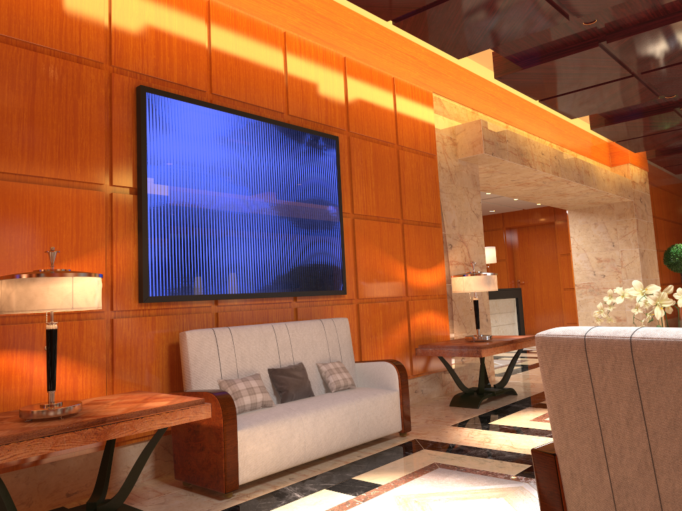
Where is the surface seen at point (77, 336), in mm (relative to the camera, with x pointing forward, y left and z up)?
(3500, 1562, -620)

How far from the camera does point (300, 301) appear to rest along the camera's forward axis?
16.1 ft

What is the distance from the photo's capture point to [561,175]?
8858mm

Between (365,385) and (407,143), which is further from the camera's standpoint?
(407,143)

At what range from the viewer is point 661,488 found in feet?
5.11

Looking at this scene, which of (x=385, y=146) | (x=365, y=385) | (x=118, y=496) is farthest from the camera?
(x=385, y=146)

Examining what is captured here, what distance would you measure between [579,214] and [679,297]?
998 cm

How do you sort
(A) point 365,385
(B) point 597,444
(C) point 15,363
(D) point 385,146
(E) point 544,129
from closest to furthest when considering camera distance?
1. (B) point 597,444
2. (C) point 15,363
3. (A) point 365,385
4. (D) point 385,146
5. (E) point 544,129

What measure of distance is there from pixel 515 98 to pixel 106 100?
650 cm

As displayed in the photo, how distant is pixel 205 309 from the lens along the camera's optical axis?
422cm

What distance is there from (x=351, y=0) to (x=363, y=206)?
6.50 feet

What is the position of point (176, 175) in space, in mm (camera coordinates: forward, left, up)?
(4080, 1140, 392)

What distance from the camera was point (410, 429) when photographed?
4601 mm

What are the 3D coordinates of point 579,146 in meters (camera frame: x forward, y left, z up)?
(10.65, -4.31, 1.55)

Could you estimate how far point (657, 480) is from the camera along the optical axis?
5.13 ft

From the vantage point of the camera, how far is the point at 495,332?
1084 cm

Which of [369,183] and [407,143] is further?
[407,143]

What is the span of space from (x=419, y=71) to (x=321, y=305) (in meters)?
3.19

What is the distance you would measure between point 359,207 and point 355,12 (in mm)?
2023

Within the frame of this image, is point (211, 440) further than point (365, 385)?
No

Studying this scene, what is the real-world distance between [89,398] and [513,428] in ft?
10.4

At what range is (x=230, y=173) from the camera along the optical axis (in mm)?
4440

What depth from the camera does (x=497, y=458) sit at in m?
3.86
